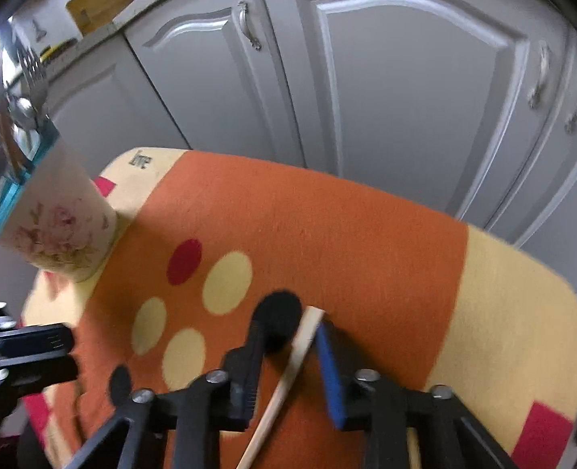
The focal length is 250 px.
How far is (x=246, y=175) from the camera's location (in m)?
0.20

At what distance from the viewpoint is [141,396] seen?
2.21 inches

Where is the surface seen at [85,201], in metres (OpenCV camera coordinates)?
(-0.178, -0.036, 0.165)

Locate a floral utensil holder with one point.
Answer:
[62,230]

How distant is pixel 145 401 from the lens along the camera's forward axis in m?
0.06

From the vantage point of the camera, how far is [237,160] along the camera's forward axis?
21.5 cm

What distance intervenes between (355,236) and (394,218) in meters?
0.03

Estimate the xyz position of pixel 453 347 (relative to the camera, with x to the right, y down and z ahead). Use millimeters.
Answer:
(92, 58, 104)

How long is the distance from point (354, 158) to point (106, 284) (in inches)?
19.15

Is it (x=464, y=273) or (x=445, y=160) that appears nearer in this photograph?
(x=464, y=273)

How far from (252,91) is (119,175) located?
33.6 cm

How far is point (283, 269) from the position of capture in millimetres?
149

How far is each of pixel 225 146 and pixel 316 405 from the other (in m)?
0.73

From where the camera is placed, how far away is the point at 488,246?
0.419 feet

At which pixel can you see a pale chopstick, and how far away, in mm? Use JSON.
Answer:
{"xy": [284, 387], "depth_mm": 110}

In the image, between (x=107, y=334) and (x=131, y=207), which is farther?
(x=131, y=207)

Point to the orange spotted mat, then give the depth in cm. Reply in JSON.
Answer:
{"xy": [364, 263], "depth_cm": 14.1}

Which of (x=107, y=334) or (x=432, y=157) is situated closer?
(x=107, y=334)

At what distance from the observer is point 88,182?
17.1 cm

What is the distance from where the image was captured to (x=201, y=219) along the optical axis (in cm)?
18.6
